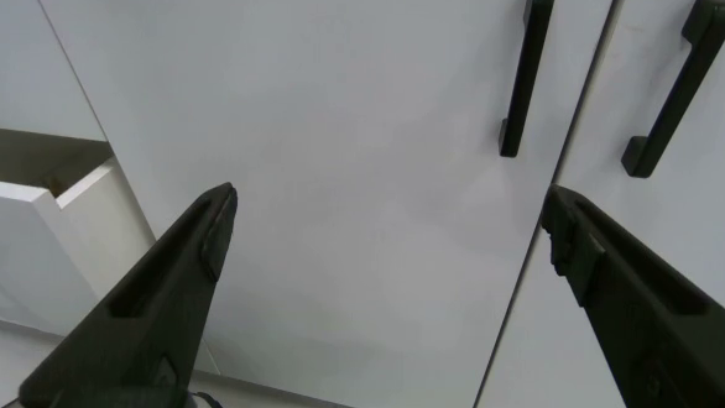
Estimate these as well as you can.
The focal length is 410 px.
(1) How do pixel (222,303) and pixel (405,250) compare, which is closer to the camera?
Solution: Pixel (405,250), I think.
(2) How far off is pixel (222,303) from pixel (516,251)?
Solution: Estimated: 36.3 cm.
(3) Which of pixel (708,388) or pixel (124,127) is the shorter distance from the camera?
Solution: Pixel (708,388) is in front.
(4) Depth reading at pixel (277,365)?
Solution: 57.1 cm from the camera.
